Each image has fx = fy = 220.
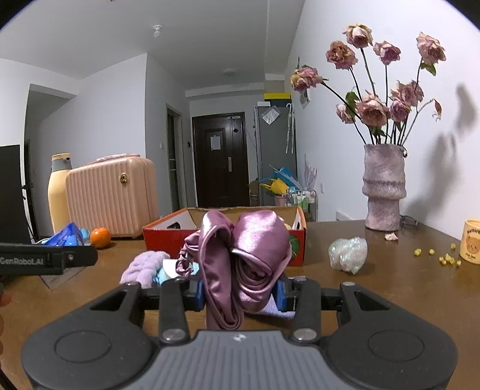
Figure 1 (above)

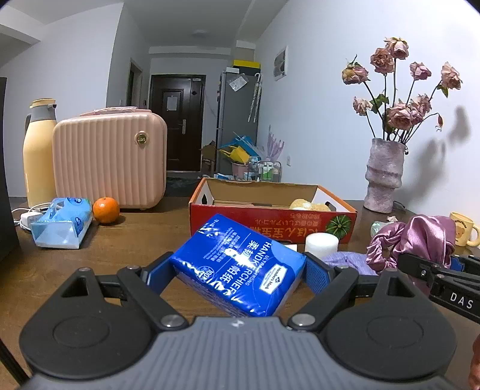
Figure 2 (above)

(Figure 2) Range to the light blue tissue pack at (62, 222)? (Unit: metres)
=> 0.296 m.
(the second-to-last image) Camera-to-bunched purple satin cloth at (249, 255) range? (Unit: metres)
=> 0.110 m.
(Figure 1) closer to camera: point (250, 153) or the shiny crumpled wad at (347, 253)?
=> The shiny crumpled wad at (347, 253).
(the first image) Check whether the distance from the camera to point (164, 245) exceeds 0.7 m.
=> No.
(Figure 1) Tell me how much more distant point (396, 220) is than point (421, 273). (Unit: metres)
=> 0.228 m.
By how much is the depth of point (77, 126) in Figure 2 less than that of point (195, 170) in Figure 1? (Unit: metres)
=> 4.454 m.
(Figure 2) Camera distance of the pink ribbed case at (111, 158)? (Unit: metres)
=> 0.451 m.
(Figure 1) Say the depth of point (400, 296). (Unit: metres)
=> 0.245 m.
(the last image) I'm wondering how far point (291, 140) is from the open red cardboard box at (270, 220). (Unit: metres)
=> 1.709 m.
